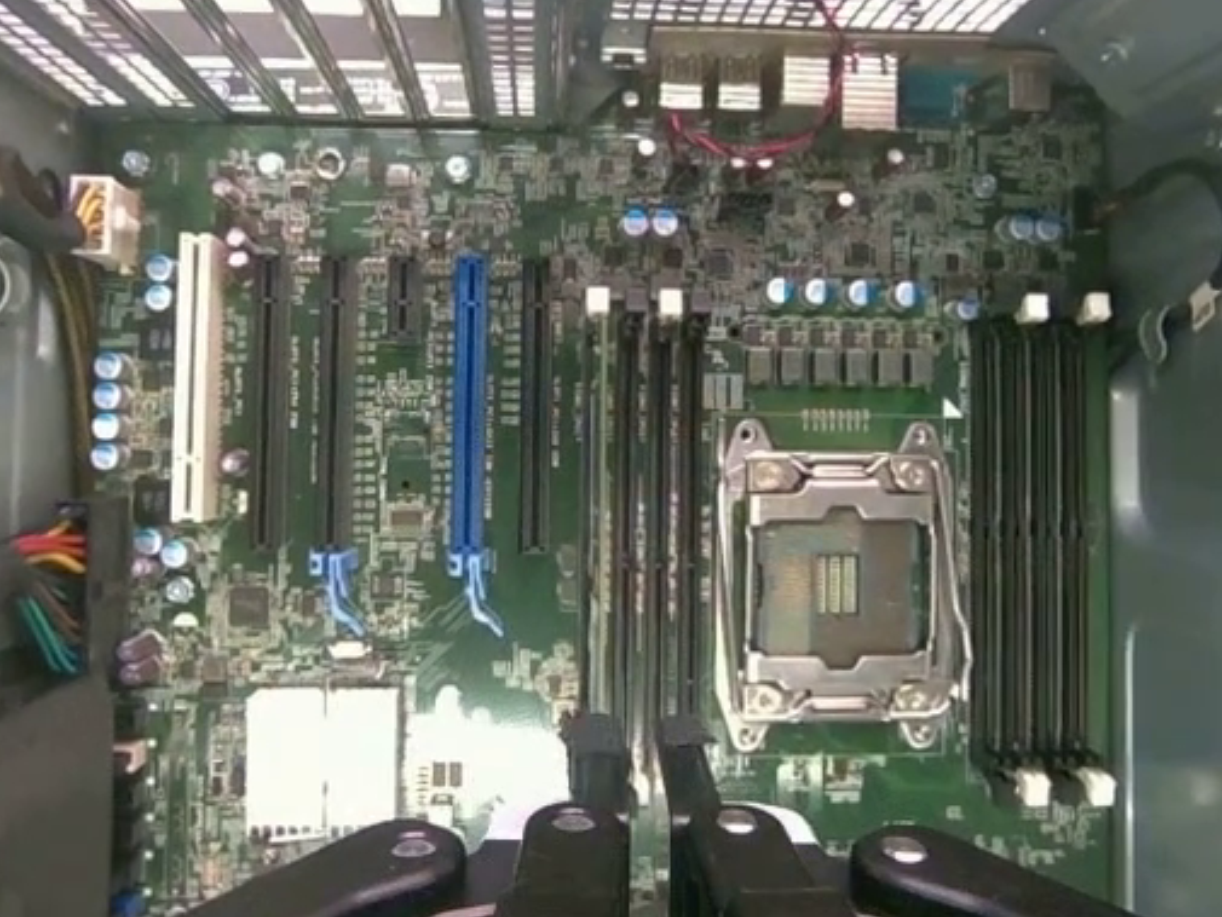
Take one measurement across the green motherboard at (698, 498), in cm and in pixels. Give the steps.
Real size ≈ 27.4 cm
Opposite edges: (136, 511), (1007, 492)
Size in pixels = √((1007 - 136)² + (511 - 492)²) = 871 px
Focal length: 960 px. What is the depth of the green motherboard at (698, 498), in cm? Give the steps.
Distance = focal length · real size / size in pixels = 960 · 27.4 / 871 = 30.2 cm
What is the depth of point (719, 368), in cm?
30.5
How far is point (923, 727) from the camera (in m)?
0.303
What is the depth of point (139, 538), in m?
0.286
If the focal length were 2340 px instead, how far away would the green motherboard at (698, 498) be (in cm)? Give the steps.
Distance = focal length · real size / size in pixels = 2340 · 27.4 / 871 = 73.6 cm
